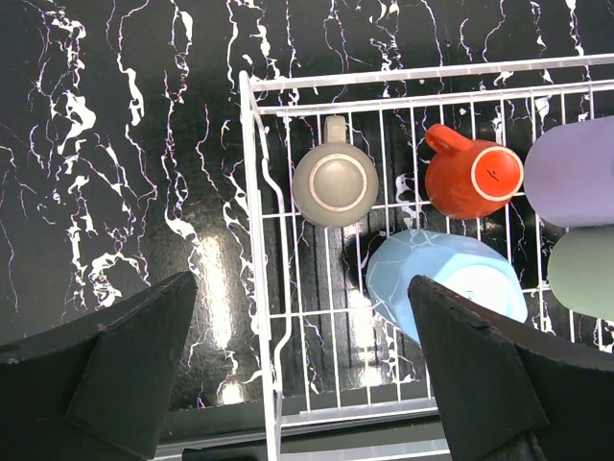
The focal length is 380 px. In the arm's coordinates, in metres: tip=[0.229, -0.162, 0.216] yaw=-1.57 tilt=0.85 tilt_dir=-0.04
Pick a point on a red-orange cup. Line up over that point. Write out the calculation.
Red-orange cup: at (474, 177)
Going straight down, the gripper lands at: (294, 249)
Offset right in the image ≈ 0.122 m
Offset up in the image ≈ 0.058 m
Image right, in the arm's axes = (cos(yaw), sin(yaw)) = (cos(-1.57), sin(-1.57)) = (0.001, -1.000)
Image up, in the arm's axes = (-sin(yaw), cos(yaw)) = (1.000, 0.001)
Move = offset right * image right + offset up * image up = 0.122 * (0.001, -1.000) + 0.058 * (1.000, 0.001) = (0.058, -0.122) m
Goal = tip + move = (0.229, -0.162) + (0.058, -0.122) = (0.287, -0.284) m
Length of the move = sqrt(0.058^2 + (-0.122)^2) = 0.135 m
Lined up before moving (within 0.02 m)? 0.135 >= 0.02, so no
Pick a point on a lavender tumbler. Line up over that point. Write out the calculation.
Lavender tumbler: at (570, 160)
Going straight down, the gripper lands at: (294, 249)
Offset right in the image ≈ 0.204 m
Offset up in the image ≈ 0.074 m
Image right, in the arm's axes = (cos(yaw), sin(yaw)) = (cos(-1.57), sin(-1.57)) = (0.001, -1.000)
Image up, in the arm's axes = (-sin(yaw), cos(yaw)) = (1.000, 0.001)
Move = offset right * image right + offset up * image up = 0.204 * (0.001, -1.000) + 0.074 * (1.000, 0.001) = (0.074, -0.204) m
Goal = tip + move = (0.229, -0.162) + (0.074, -0.204) = (0.303, -0.366) m
Length of the move = sqrt(0.074^2 + (-0.204)^2) = 0.217 m
Lined up before moving (within 0.02 m)? 0.217 >= 0.02, so no
